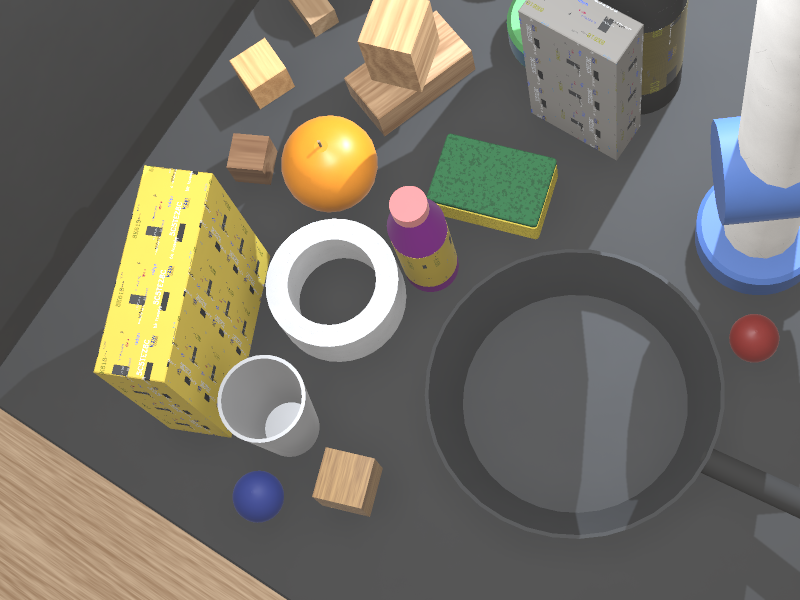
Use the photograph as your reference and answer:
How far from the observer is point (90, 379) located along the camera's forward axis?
1.257m

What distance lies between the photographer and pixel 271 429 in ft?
3.984

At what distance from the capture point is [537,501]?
1.163 metres

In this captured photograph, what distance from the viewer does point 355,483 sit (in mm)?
1151

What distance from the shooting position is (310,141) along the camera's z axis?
1211 mm

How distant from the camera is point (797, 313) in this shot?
46.57 inches

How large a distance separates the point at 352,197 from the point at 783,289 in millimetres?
371

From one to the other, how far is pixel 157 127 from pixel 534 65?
70.6 centimetres

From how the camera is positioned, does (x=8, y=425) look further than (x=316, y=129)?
Yes

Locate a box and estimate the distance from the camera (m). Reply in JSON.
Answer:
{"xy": [182, 299], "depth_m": 1.058}

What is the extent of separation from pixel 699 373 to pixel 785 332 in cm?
8.6

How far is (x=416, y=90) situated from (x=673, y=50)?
22.8cm

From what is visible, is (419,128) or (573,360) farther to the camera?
(419,128)

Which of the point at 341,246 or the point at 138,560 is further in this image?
the point at 138,560

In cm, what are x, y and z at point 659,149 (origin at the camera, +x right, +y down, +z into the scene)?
(22.7, -13.2, 124.5)

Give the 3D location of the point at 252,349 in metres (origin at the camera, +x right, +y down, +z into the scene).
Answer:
(-0.129, 0.043, 1.243)

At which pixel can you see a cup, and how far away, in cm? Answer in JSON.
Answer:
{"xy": [268, 406], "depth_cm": 120.8}

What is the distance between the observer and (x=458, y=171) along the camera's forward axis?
1.227 metres

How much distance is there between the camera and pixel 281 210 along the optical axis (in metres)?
1.280
